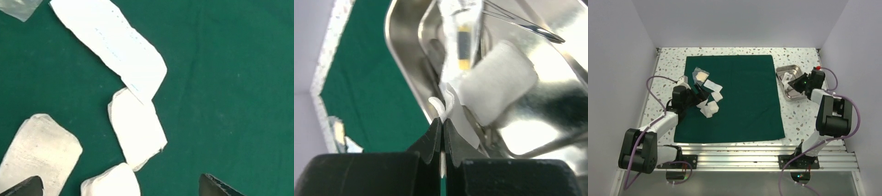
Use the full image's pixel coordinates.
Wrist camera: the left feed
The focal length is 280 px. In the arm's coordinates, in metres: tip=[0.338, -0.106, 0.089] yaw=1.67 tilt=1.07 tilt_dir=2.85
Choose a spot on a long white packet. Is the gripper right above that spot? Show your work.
Long white packet: at (110, 33)
Spot straight below the gripper: (66, 174)
Offset right in the picture ≈ 0.034 m
Offset up in the picture ≈ 0.116 m
Picture right, in the arm's axes = (cos(yaw), sin(yaw)) = (cos(1.67), sin(1.67)) = (-0.099, 0.995)
Picture up, in the arm's axes = (-sin(yaw), cos(yaw)) = (-0.995, -0.099)
Move = offset right * picture right + offset up * picture up = 0.034 * (-0.099, 0.995) + 0.116 * (-0.995, -0.099) = (-0.119, 0.022) m
New position = tip + move = (0.338, -0.106) + (-0.119, 0.022) = (0.219, -0.084) m
Length of the move = sqrt((-0.119)^2 + 0.022^2) = 0.121 m
Lined up (within 0.02 m)? 0.121 >= 0.02, so no
